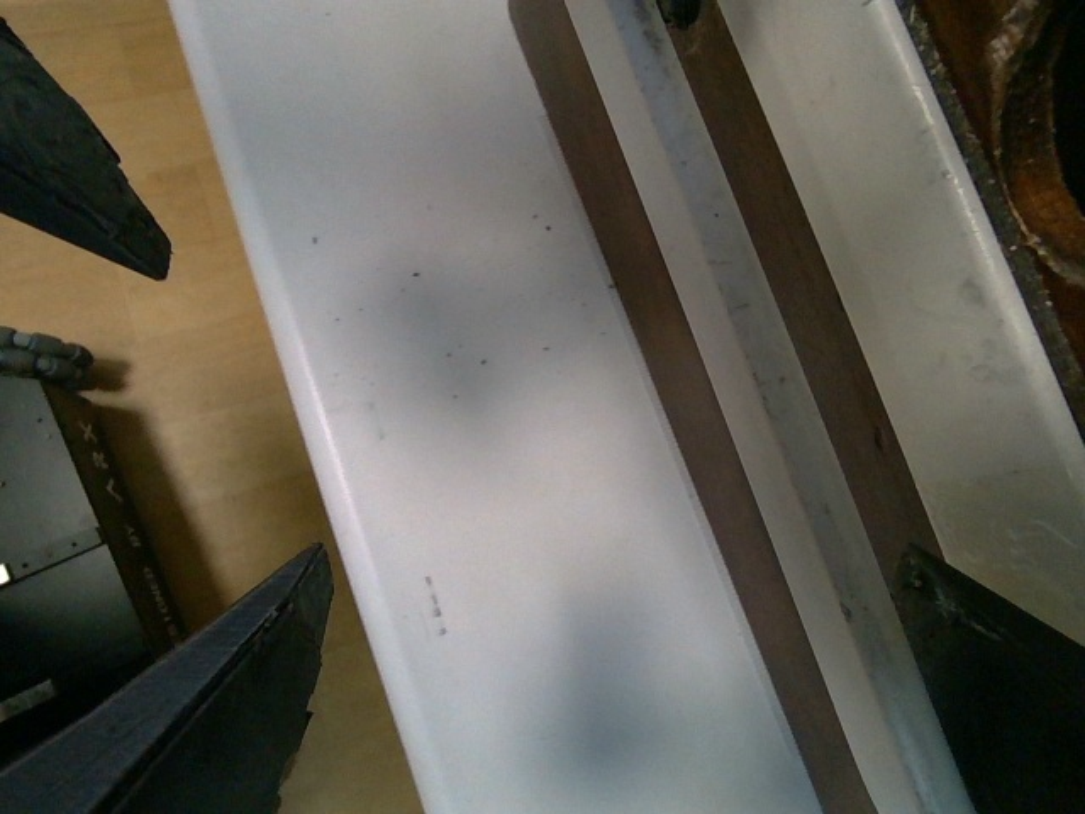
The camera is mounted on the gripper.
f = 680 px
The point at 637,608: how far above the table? It's 0.0 inches up.
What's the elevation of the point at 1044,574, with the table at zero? Its height is 6.0 inches.
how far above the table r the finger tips I'd estimate 5.6 inches.
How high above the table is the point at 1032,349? It's 6.4 inches up.
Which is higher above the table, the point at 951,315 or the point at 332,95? The point at 951,315 is higher.
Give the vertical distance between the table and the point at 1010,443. Its height is 6.1 inches.
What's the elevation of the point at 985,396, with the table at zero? Its height is 6.1 inches.
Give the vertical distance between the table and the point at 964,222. Its height is 6.4 inches.
